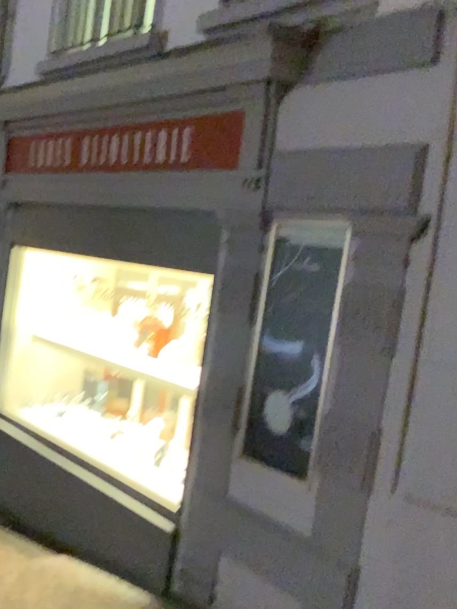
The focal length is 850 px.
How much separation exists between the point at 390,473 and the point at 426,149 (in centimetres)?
122

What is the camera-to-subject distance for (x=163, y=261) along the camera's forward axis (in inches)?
184

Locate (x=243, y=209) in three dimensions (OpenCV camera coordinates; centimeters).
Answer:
(7, -46, 413)

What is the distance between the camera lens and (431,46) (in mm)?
3283

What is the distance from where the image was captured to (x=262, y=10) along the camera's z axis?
155 inches

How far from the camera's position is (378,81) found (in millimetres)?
3465

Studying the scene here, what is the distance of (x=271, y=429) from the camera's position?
12.5ft

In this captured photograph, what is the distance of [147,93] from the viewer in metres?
4.66

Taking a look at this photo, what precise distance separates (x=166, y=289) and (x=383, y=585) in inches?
78.8

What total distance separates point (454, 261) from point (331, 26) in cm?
124

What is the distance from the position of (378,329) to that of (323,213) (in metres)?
0.58

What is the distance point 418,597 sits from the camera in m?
3.08

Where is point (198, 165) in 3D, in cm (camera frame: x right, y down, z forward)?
(-15, -71, 438)

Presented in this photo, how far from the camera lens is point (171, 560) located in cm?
418

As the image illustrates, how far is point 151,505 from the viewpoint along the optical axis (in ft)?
15.7

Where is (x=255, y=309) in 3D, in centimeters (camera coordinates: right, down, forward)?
(12, 2, 392)
